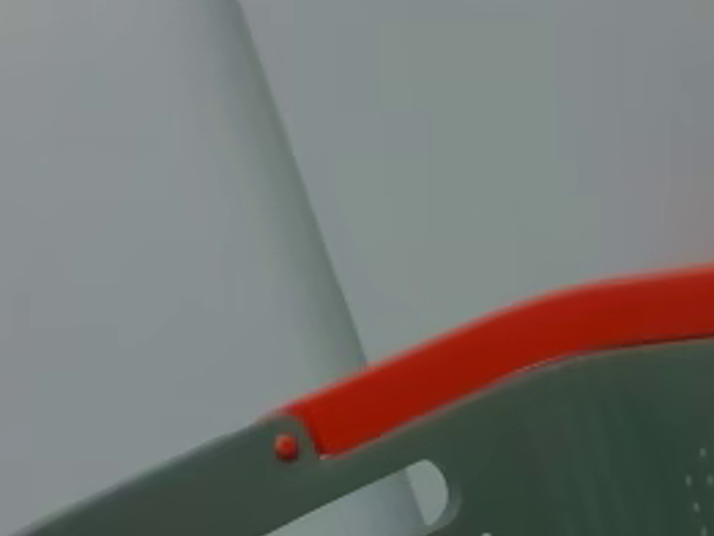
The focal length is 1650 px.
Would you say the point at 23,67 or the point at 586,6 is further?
the point at 23,67

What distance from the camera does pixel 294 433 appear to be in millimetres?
588

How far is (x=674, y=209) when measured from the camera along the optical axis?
2.008ft

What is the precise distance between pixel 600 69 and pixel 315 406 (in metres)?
0.165

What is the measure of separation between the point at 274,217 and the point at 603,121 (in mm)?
322

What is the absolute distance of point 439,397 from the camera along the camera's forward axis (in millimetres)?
612

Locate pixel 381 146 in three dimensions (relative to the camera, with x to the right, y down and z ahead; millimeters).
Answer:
(12, -58, 805)

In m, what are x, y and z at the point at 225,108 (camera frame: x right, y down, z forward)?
(-0.071, -0.086, 0.911)

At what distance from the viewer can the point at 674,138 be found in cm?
59.9

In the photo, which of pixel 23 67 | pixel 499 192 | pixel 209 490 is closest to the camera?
pixel 209 490

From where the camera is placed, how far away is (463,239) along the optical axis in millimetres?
764

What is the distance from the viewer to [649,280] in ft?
1.942

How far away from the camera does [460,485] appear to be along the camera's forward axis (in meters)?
0.609

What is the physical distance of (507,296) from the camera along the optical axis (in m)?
0.744

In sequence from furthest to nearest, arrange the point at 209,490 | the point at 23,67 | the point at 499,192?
the point at 23,67, the point at 499,192, the point at 209,490

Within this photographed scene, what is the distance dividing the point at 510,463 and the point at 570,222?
4.52 inches

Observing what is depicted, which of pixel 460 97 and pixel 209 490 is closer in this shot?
pixel 209 490

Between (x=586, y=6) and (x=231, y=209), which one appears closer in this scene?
(x=586, y=6)

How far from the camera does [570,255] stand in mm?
686

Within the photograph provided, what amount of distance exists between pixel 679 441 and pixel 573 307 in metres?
0.065

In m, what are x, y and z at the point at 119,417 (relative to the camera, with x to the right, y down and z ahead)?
(-0.127, 0.079, 0.880)

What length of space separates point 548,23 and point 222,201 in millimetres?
306

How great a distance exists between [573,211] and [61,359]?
31.8 cm
